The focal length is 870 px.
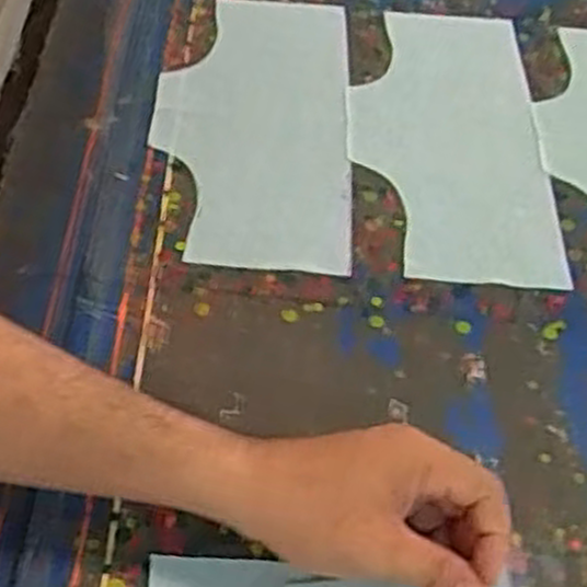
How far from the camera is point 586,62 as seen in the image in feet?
2.62

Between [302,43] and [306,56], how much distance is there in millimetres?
19

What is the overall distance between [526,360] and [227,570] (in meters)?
0.24

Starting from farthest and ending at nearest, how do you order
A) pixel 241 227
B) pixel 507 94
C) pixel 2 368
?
pixel 507 94
pixel 241 227
pixel 2 368

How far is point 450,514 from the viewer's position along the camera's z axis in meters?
0.45

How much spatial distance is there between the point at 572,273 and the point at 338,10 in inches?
12.81

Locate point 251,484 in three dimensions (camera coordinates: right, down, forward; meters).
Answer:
(-0.020, 0.089, 0.406)

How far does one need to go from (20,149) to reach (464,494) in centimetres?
43.2

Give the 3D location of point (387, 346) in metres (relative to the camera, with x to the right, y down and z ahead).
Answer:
(0.060, 0.034, 0.567)

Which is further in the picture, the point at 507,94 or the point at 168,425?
the point at 507,94

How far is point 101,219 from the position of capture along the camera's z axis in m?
0.61

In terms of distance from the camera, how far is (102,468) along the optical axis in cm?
40.5

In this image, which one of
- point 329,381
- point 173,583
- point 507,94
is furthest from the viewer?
point 507,94

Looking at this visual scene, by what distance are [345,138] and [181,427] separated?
13.56 inches

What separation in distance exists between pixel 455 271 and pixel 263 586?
0.862 feet

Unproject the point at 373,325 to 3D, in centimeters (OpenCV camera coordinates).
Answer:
(5.3, 2.1, 57.5)

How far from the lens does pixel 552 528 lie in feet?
1.64

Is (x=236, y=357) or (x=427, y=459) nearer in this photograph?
(x=427, y=459)

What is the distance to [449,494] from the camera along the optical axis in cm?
41.8

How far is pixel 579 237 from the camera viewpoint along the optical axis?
25.49 inches

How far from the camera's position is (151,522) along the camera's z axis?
18.64 inches

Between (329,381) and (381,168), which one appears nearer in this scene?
(329,381)

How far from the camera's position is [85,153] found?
25.40 inches
